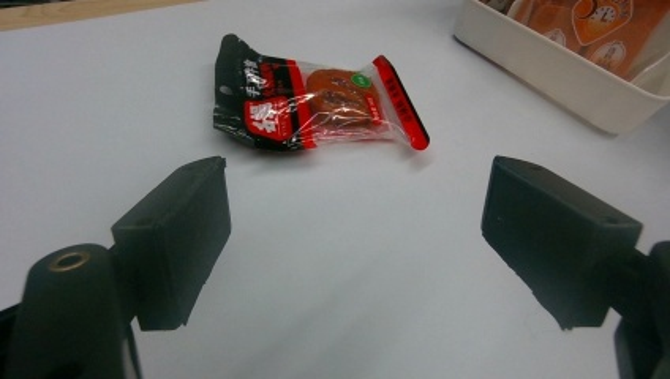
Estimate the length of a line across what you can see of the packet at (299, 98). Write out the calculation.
True size ≈ 15.3 cm
Opposite edges: (215, 87), (417, 115)
Size in pixels = √((417 - 215)² + (115 - 87)²) = 204 px
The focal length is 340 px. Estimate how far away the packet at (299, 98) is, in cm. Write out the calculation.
Depth = focal length · true size / size in pixels = 340 · 15.3 / 204 = 25.5 cm
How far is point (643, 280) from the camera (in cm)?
6.3
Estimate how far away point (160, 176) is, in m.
0.210
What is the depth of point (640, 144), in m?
0.344
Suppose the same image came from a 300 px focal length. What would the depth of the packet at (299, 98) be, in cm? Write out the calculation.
Depth = focal length · true size / size in pixels = 300 · 15.3 / 204 = 22.5 cm
